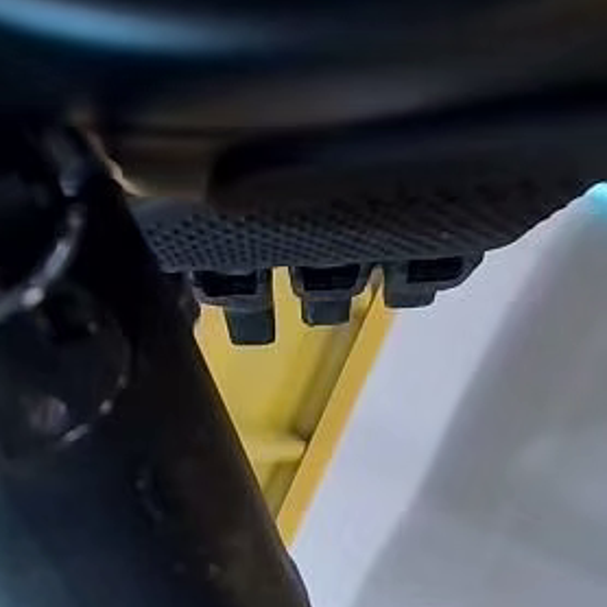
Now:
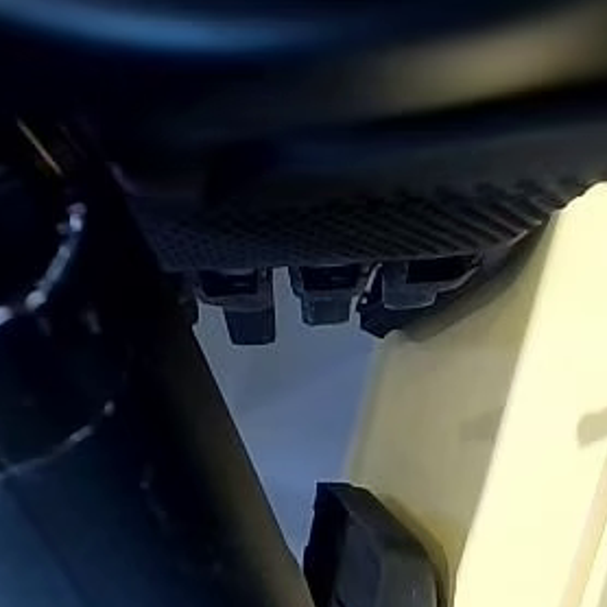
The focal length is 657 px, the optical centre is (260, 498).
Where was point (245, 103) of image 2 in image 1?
on the gripper
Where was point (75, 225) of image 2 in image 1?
on the gripper
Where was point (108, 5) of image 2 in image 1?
on the gripper
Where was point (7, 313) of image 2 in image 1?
on the gripper
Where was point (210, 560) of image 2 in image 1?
on the gripper
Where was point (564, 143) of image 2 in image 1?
on the gripper
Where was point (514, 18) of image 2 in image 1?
on the gripper
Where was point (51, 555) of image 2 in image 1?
on the gripper
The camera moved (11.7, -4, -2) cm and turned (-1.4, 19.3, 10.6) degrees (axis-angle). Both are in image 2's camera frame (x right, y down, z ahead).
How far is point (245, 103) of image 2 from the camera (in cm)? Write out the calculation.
Match in image 1: it moves with the camera, so can't triangulate
Depth: about 5.1 cm
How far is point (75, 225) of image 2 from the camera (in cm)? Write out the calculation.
Match in image 1: it moves with the camera, so can't triangulate
Depth: about 5.3 cm
